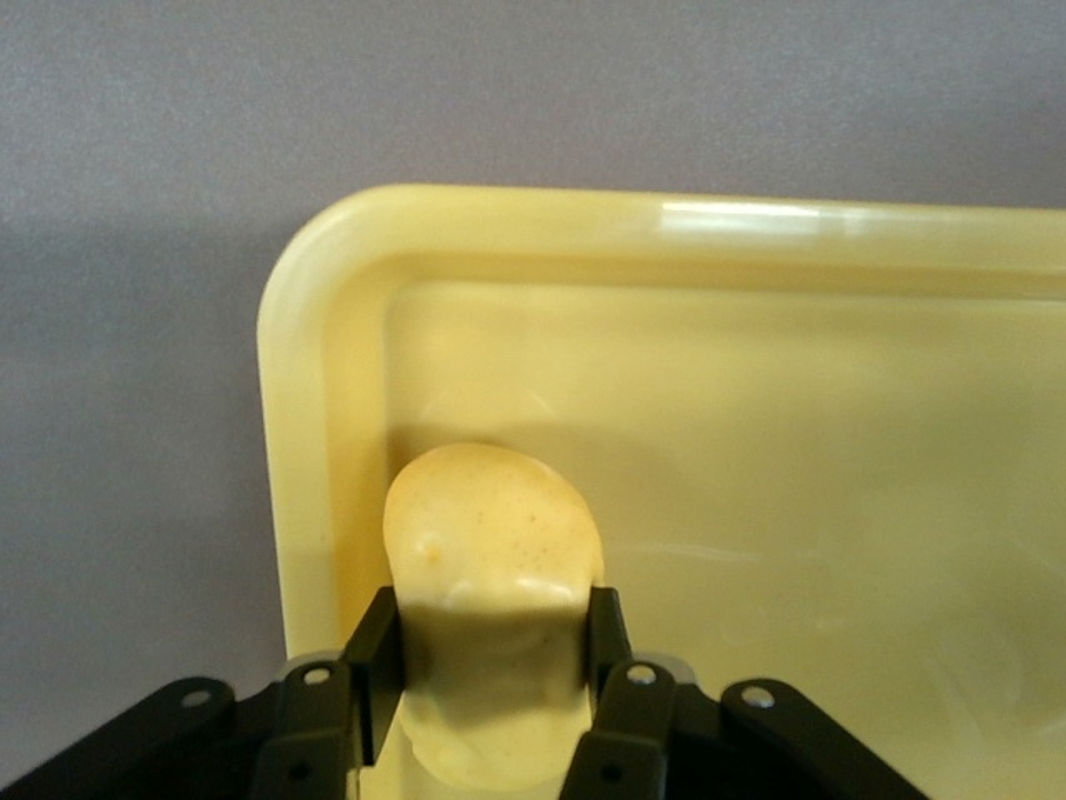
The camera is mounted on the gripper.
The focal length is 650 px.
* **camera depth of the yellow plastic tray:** 0.20 m
